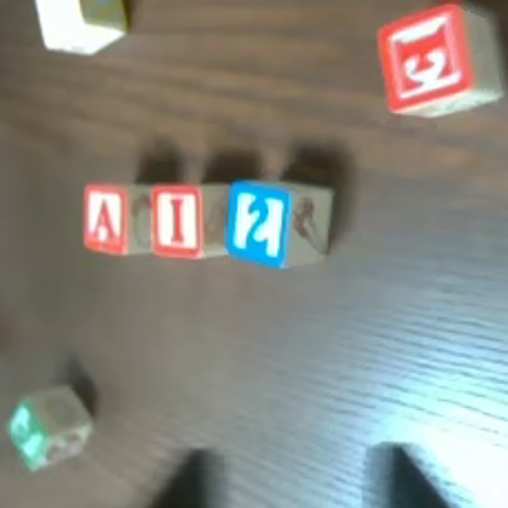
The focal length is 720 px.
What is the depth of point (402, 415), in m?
0.284
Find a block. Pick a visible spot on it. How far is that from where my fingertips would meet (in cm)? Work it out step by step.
Where the fingertips would meet: pixel (286, 500), depth: about 9.5 cm
Block: pixel (440, 47), depth: about 23.0 cm
Forward = object depth - fingertip depth = 23.0 - 9.5 = 13.5 cm
Right of the fingertips: about 4.9 cm
Down from the fingertips: about -9.5 cm
Total distance = sqrt(forward^2 + right^2 + down^2) = sqrt(13.5^2 + 4.9^2 + (-9.5)^2) = 17.2 cm
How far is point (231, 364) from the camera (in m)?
0.336
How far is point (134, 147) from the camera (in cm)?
36.4
